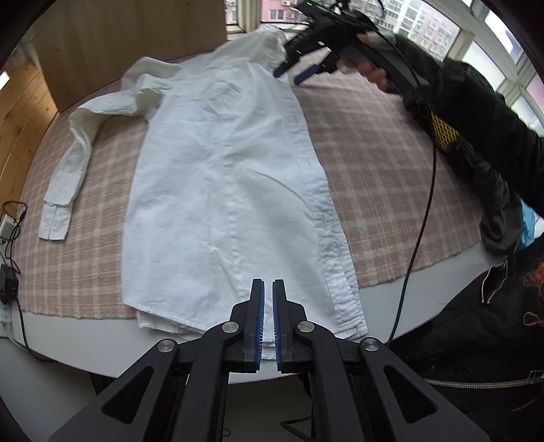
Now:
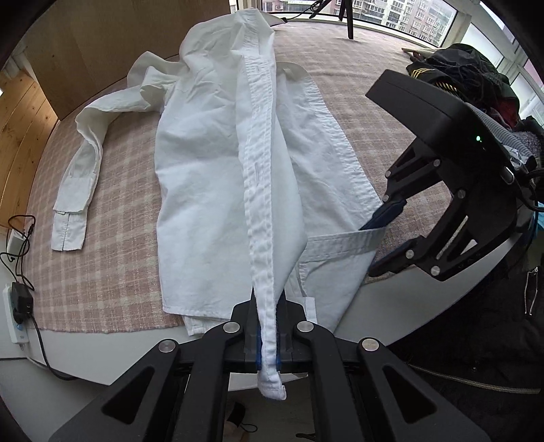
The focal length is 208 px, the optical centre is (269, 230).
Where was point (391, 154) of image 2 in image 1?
[362, 169]
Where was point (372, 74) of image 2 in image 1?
[358, 88]
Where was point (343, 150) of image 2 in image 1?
[310, 164]
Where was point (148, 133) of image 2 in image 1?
[132, 137]
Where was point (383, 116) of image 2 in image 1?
[360, 130]
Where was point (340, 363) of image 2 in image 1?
on the gripper
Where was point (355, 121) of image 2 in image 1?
[328, 135]
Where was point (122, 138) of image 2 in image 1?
[110, 140]
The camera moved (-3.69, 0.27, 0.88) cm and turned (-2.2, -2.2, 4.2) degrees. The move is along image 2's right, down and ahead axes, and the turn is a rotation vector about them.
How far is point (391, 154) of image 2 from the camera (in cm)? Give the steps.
Same point in image 1: (362, 169)
Lens distortion: too large to triangulate
Depth ≈ 22.5 cm
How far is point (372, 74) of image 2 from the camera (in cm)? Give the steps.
Same point in image 1: (358, 88)
Lens distortion: too large to triangulate
Depth ≈ 28.0 cm
